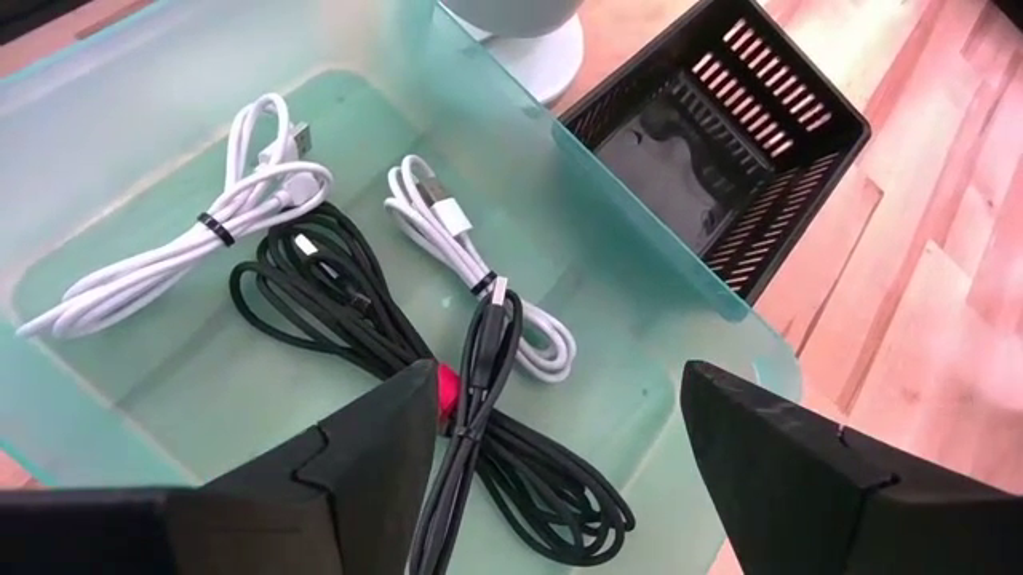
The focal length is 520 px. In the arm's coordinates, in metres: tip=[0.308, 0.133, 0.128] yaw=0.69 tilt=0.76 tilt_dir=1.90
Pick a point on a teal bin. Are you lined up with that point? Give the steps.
Teal bin: at (672, 256)
Going straight down, the gripper lands at: (465, 426)
Error right in the image ≈ 0.076 m
Error up in the image ≈ 0.067 m
Image right, in the arm's axes = (cos(yaw), sin(yaw)) = (cos(0.69), sin(0.69)) = (0.771, 0.637)
Image up, in the arm's axes = (-sin(yaw), cos(yaw)) = (-0.637, 0.771)
Move = error right × image right + error up × image up = 0.076 × (0.771, 0.637) + 0.067 × (-0.637, 0.771) = (0.016, 0.100) m
Target = tip + move = (0.308, 0.133) + (0.016, 0.100) = (0.324, 0.233) m
Distance to move = √(0.016² + 0.100²) = 0.101 m
Lined up (within 0.02 m)? 0.101 ≥ 0.02, so no
